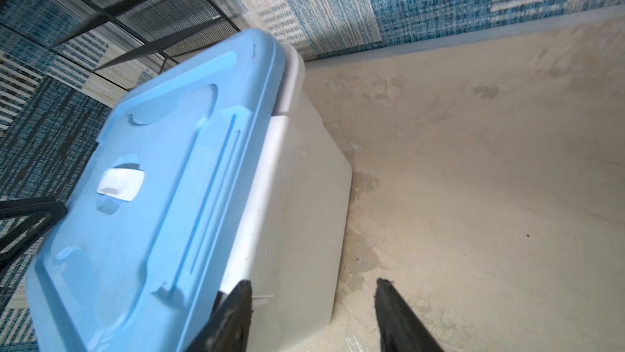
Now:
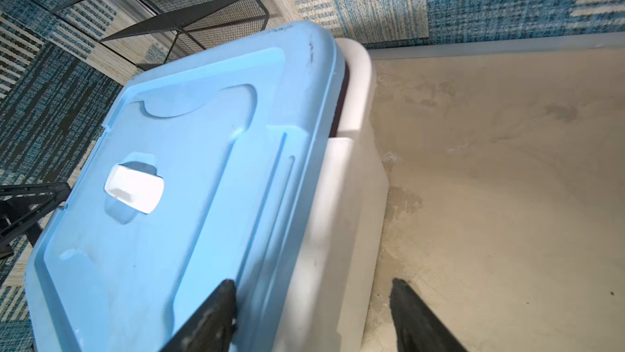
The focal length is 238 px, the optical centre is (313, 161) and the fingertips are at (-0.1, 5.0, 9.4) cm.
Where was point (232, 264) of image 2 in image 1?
[189, 223]
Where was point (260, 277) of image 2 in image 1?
[209, 227]
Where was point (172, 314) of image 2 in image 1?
[145, 271]
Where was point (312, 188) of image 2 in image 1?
[256, 154]
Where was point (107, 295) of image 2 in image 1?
[96, 274]
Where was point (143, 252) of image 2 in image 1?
[124, 230]
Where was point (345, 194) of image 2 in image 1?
[282, 158]
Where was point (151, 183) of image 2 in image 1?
[135, 176]
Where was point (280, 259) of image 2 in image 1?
[226, 210]
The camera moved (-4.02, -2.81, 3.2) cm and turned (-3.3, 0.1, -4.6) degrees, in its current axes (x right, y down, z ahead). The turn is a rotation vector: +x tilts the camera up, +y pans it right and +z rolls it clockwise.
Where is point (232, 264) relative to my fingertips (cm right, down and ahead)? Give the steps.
In image 1: (189, 223)
Lens distortion: small
With the camera's turn undone = (189, 223) rotated by (3.3, -0.1, 4.6) degrees = (186, 199)
Disparity in y = 199 - 264 = -65 px
Pixels from centre = 199 - 161 = 38 px
Depth = (focal length * move down - pixels from centre * move ahead) / disparity = (238 * (-2.81) - 38 * 3.2) / (-65) = (-668.78 - 121.6) / (-65) = -790.38 / (-65) = 12.2 cm
Right of the camera ~ -4.2 cm
Down from the camera ~ 5.0 cm
Offset = (right, down, depth) - fingertips = (-4.2, 5.0, 12.2) - (-0.1, 5.0, 9.4) = (-4.1, 0.0, 2.8) cm
Is that point where the fingertips would close? no
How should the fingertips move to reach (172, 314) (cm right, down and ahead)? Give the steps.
In image 1: (145, 271)
Lens distortion: small
With the camera's turn undone = (145, 271) rotated by (3.3, -0.1, 4.6) degrees = (141, 242)
Disparity in y = 242 - 314 = -72 px
Pixels from centre = 242 - 161 = 81 px
Depth = (focal length * move down - pixels from centre * move ahead) / disparity = (238 * (-2.81) - 81 * 3.2) / (-72) = (-668.78 - 259.2) / (-72) = -927.98 / (-72) = 12.9 cm
Right of the camera ~ -7.7 cm
Down from the camera ~ 7.8 cm
Offset = (right, down, depth) - fingertips = (-7.7, 7.8, 12.9) - (-0.1, 5.0, 9.4) = (-7.6, 2.8, 3.5) cm
Is that point where the fingertips would close? no
